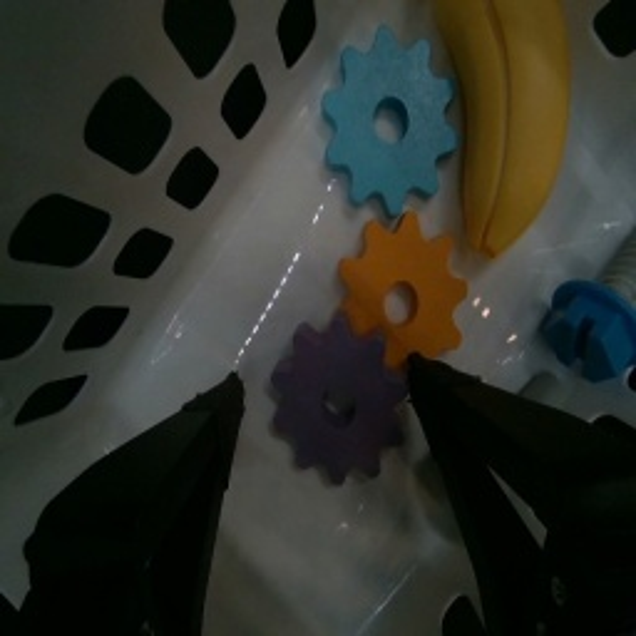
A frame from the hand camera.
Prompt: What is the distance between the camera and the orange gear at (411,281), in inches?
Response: Somewhere near 6.1 inches.

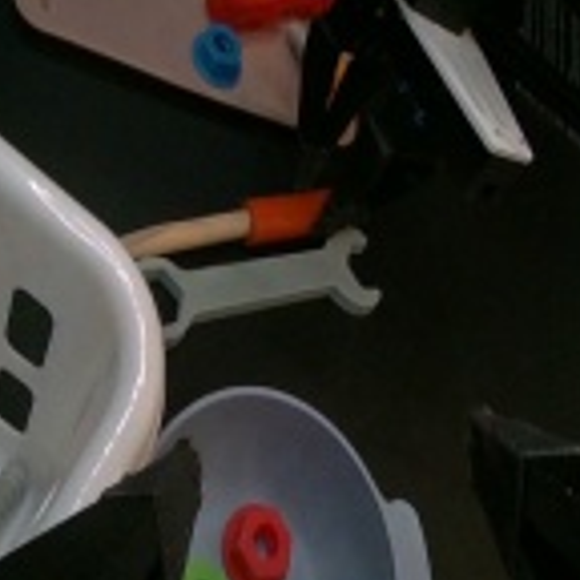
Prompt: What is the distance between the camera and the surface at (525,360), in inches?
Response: Somewhere near 16.9 inches.

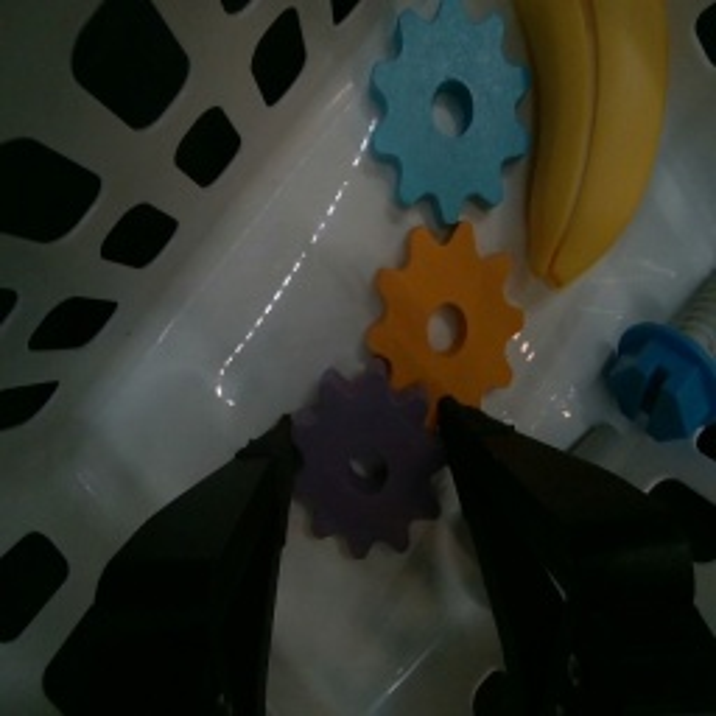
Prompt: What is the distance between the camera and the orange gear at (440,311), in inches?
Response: Somewhere near 6.0 inches.

